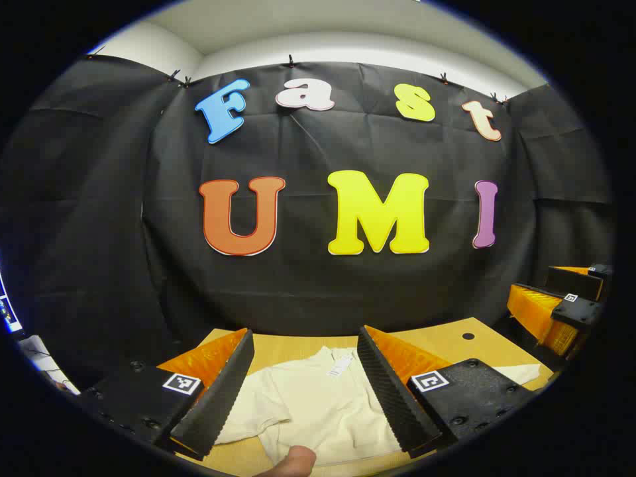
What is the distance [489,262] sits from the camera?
24.90 inches

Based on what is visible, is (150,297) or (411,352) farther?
(150,297)

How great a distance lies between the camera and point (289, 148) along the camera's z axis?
26.29 inches

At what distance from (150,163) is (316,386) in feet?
3.458

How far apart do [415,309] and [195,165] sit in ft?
3.357

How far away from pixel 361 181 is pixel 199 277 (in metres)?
0.666

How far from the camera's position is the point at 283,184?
0.668 m

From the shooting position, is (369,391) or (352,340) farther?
(352,340)

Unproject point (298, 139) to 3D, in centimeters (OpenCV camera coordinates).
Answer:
(-6.5, -39.3, 66.4)

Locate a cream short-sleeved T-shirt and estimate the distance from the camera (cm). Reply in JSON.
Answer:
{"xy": [317, 403], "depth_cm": 33.5}

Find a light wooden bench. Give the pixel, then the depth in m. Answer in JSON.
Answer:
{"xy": [450, 334], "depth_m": 0.582}

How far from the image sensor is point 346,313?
26.51 inches

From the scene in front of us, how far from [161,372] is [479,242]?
0.885 meters

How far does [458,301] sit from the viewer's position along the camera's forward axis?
0.669 m

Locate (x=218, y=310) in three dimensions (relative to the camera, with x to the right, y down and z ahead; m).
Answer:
(-0.364, 0.299, 0.674)

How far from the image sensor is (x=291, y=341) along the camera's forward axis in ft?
2.072

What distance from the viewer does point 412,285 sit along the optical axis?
0.670m

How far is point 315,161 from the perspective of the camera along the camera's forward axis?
0.657m

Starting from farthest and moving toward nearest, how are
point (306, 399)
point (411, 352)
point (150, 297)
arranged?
point (150, 297)
point (306, 399)
point (411, 352)
